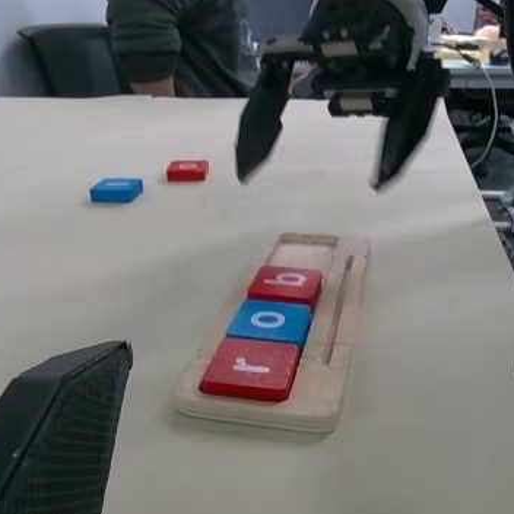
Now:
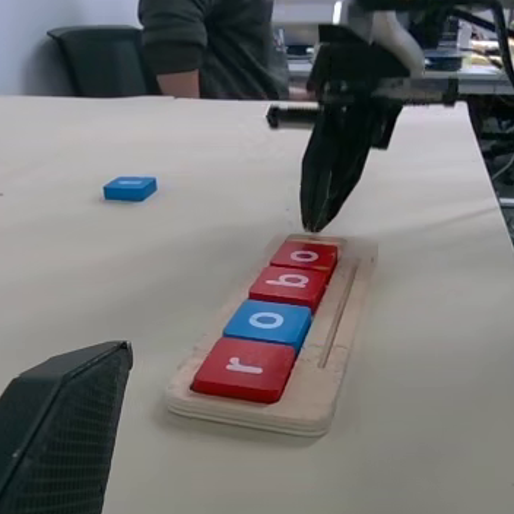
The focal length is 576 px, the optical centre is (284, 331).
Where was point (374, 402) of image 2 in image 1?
[378, 397]
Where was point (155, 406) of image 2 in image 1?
[164, 408]
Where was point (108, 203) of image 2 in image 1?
[96, 206]
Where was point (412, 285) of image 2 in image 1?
[405, 281]
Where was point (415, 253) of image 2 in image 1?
[406, 249]
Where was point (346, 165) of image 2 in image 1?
moved
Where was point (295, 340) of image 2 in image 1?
[298, 339]
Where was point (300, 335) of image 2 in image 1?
[302, 333]
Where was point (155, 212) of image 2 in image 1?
[143, 214]
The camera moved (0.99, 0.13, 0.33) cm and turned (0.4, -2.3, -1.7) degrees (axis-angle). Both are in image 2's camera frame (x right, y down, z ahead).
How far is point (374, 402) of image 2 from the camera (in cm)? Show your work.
Same point in image 1: (378, 397)
Lens distortion: small
Without the rotation = (378, 397) rotated by (-0.4, 2.3, 1.7) degrees = (400, 405)
Shift in x = 400 - 374 = 26 px
Pixels from centre = 400 - 284 = 116 px
Depth = (focal length · move right - pixels from centre · move ahead) / shift = (576 · 0.99 - 116 · 0.33) / 26 = (570.24 - 38.28) / 26 = 531.96 / 26 = 20.5 cm
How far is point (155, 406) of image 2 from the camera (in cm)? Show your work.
Same point in image 1: (164, 408)
Lens distortion: small
Without the rotation = (164, 408) rotated by (-0.4, 2.3, 1.7) degrees = (186, 408)
Shift in x = 186 - 155 = 31 px
Pixels from centre = 186 - 284 = -98 px
Depth = (focal length · move right - pixels from centre · move ahead) / shift = (576 · 0.99 - (-98) · 0.33) / 31 = (570.24 - (-32.34)) / 31 = 602.58 / 31 = 19.4 cm
